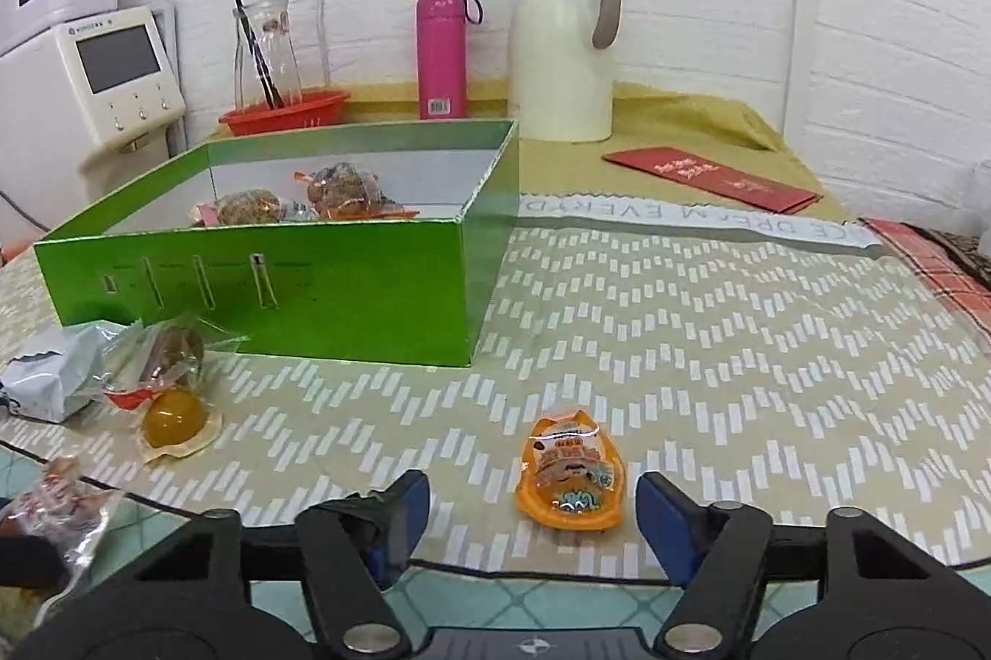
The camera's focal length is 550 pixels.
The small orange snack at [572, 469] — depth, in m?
about 0.169 meters

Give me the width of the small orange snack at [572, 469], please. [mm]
about 34 millimeters

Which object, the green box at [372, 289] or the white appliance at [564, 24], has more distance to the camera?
the white appliance

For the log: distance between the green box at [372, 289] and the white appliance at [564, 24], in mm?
about 476 millimeters

